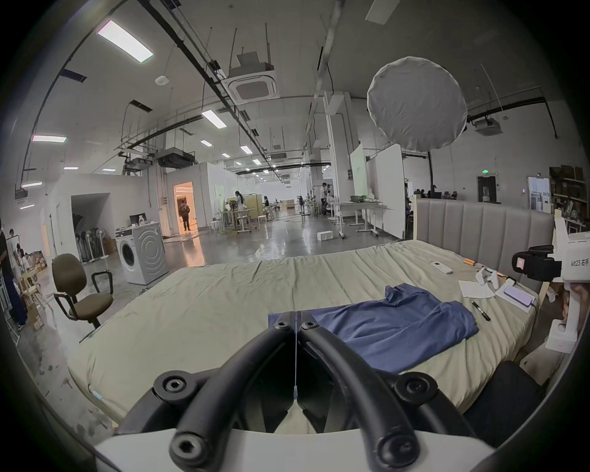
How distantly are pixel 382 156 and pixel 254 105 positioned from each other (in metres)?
5.68

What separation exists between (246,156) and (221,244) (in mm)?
5198

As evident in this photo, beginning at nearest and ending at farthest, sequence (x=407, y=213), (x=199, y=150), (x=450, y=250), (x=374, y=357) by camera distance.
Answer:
(x=374, y=357) < (x=450, y=250) < (x=407, y=213) < (x=199, y=150)

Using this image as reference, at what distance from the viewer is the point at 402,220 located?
271.3 centimetres

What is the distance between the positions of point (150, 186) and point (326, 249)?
7521 millimetres

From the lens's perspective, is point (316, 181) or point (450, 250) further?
point (316, 181)

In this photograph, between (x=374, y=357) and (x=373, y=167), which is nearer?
(x=374, y=357)

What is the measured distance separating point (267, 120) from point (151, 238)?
285.93 inches

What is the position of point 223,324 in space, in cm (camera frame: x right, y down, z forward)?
(-25.6, 31.3, 54.5)

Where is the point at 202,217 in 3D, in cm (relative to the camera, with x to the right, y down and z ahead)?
(-394.3, -81.0, 675.5)

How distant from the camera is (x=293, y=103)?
581.5 cm

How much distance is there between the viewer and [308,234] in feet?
14.29

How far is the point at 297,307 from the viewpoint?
627mm

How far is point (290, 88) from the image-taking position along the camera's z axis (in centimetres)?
484.8

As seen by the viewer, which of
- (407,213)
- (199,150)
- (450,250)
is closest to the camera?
(450,250)

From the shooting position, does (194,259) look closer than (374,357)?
No

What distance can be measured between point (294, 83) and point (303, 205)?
5.08 metres

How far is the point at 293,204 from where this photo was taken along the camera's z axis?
7945 millimetres

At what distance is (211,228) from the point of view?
6.59m

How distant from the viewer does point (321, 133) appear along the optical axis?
6.90 m

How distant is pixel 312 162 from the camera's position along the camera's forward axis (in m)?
7.70

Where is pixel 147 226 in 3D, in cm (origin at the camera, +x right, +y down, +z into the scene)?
(-214.5, -14.8, 196.2)

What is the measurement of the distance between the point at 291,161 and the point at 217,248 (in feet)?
19.26
